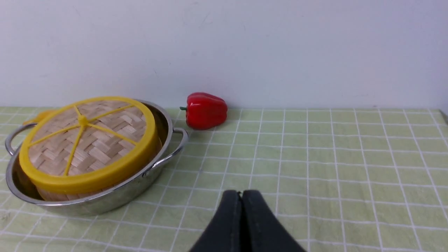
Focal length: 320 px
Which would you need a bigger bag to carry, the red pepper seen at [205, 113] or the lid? the lid
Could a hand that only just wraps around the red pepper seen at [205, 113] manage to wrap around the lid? no
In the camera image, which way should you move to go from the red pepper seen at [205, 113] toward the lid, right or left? left
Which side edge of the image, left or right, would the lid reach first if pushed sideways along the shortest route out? left
